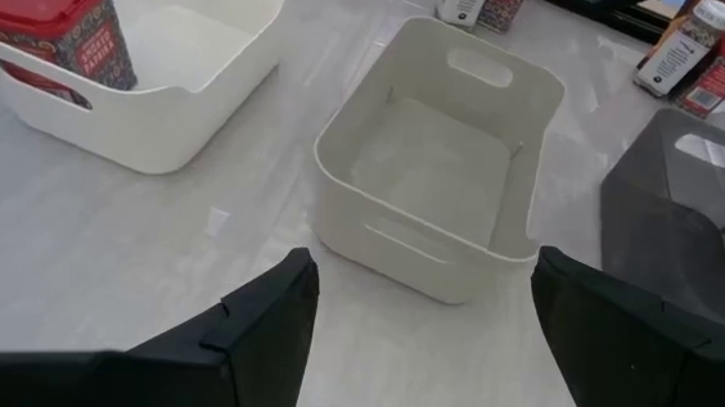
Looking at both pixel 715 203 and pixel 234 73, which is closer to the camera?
pixel 234 73

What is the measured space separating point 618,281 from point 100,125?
28.2cm

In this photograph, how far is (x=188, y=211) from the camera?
0.927ft

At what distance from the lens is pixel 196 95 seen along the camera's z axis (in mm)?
255

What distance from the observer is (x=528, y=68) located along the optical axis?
1.067ft

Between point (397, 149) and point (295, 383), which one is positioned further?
point (397, 149)

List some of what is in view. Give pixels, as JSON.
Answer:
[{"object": "clear tray", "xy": [435, 167]}]

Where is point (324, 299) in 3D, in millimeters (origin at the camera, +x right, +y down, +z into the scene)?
(-23, 61, 265)

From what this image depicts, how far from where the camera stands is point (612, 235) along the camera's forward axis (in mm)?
323

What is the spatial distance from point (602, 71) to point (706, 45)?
0.11 metres

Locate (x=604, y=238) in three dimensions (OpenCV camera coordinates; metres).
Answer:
(0.203, 0.029, 0.337)

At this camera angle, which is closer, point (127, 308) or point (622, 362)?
point (622, 362)

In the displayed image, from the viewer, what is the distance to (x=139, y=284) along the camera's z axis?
249mm

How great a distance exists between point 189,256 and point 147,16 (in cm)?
25.3

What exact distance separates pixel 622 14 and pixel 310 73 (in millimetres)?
490

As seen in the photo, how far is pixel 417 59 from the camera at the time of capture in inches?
13.81

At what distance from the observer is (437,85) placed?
368 millimetres

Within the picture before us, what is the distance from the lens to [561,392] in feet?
0.85
